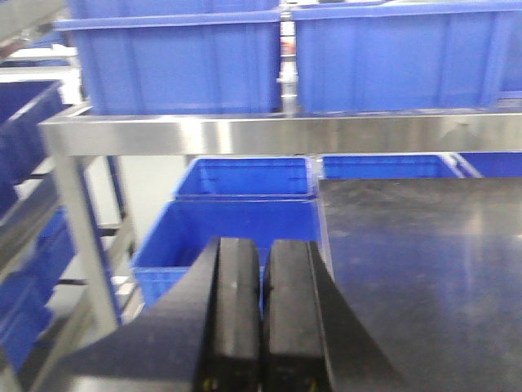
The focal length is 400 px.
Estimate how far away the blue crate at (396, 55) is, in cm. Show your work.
Actual size ≈ 32.8 cm
Edges: (296, 58), (506, 52)
Size in pixels = √((506 - 296)² + (58 - 52)²) = 210 px
Distance from the camera = focal length × actual size / size in pixels = 400 × 32.8 / 210 = 62.5 cm
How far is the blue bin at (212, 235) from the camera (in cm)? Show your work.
Actual size ≈ 49.2 cm
Edges: (131, 264), (308, 201)
Size in pixels = √((308 - 131)² + (264 - 201)²) = 188 px
Distance from the camera = focal length × actual size / size in pixels = 400 × 49.2 / 188 = 104.7 cm
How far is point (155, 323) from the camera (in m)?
0.075
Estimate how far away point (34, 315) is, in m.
1.185
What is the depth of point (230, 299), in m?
0.093
